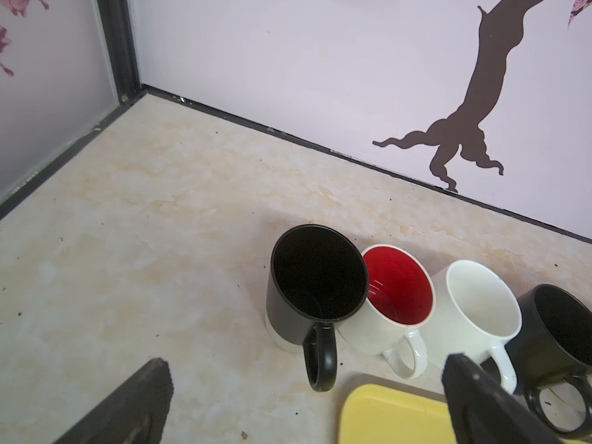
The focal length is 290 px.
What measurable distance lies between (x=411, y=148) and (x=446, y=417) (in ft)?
1.317

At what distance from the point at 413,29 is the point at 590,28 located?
240mm

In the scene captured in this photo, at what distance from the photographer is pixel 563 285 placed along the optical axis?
459 millimetres

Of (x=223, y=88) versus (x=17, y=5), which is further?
(x=223, y=88)

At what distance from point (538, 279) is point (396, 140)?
1.018 feet

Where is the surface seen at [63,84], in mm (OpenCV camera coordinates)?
(-330, -183, 419)

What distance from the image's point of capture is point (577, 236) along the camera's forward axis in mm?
583

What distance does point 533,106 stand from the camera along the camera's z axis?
46.1 cm

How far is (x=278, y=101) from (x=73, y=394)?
0.456 meters

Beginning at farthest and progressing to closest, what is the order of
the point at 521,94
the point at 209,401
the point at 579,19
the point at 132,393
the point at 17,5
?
the point at 521,94, the point at 579,19, the point at 17,5, the point at 209,401, the point at 132,393

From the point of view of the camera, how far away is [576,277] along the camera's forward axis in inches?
18.78

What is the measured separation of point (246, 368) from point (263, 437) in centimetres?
5.5

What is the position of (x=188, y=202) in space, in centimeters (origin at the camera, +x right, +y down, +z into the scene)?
(-14.1, -2.6, 39.3)

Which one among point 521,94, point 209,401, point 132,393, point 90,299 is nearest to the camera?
point 132,393

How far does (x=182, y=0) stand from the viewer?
0.443 metres

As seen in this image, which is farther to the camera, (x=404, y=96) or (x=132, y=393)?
(x=404, y=96)

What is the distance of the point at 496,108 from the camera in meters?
0.473

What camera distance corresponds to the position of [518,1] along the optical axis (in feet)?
1.246

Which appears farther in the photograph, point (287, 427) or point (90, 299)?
point (90, 299)

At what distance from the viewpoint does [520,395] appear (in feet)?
1.086

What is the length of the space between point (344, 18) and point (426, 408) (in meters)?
0.482

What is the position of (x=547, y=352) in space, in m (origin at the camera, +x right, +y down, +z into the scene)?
(0.242, 0.117, 0.278)

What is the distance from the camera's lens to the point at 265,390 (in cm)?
28.2
